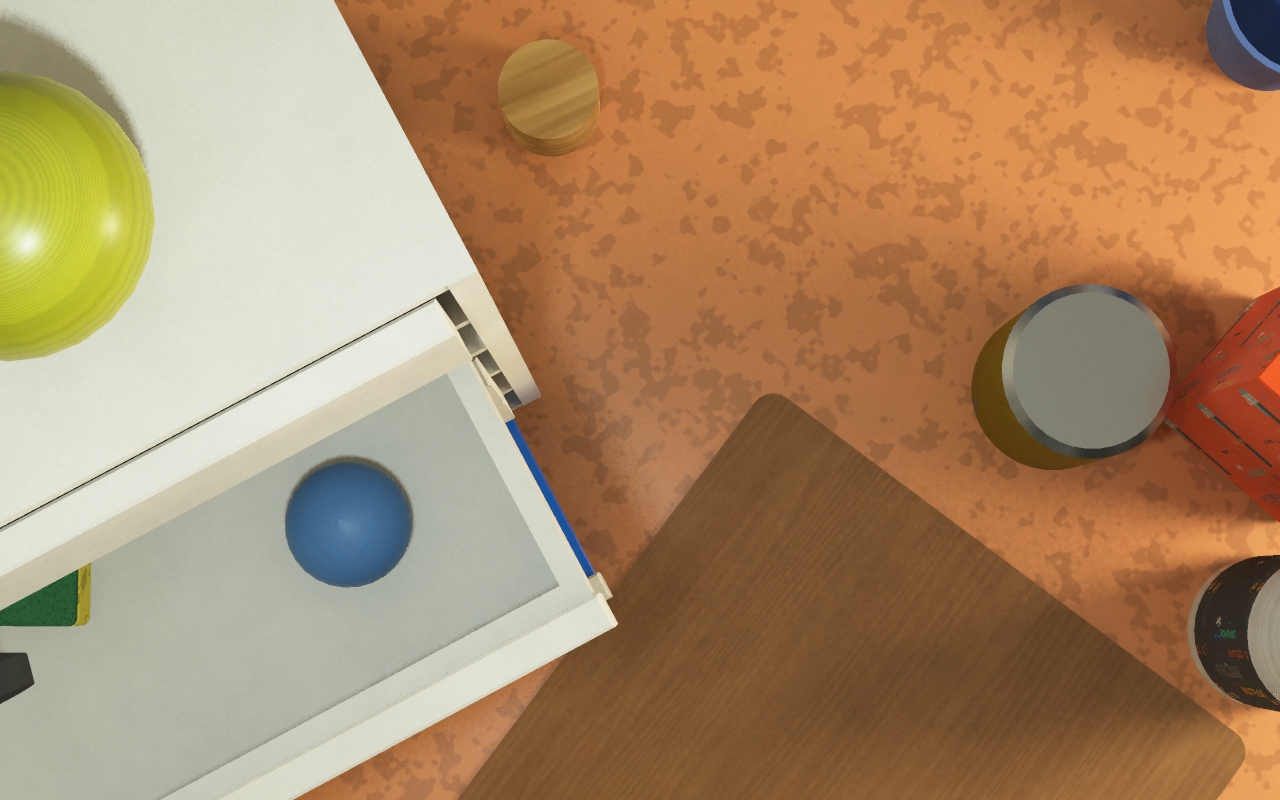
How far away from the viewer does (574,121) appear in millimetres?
1159

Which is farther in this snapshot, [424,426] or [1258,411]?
[1258,411]

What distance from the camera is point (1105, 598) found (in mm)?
1189

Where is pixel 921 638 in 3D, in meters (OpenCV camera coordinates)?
(0.129, 0.109, 1.187)

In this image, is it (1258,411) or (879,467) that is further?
(879,467)

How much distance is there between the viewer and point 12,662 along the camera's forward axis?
762 millimetres

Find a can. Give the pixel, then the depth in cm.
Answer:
(1075, 378), 108.7 cm

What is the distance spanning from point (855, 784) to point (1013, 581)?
0.118 metres

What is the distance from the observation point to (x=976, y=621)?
1.187 metres

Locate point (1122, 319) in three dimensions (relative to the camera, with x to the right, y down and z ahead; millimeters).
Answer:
(203, -34, 1088)

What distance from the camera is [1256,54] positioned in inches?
44.10

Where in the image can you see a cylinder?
(549, 97)

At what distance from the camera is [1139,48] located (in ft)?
3.964

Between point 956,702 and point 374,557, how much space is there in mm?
404

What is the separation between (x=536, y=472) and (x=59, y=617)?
0.290 metres

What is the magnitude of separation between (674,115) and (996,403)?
210 mm

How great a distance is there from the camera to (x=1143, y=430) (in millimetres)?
1085

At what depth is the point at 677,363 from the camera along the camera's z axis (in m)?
1.198

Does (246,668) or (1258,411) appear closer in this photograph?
(246,668)
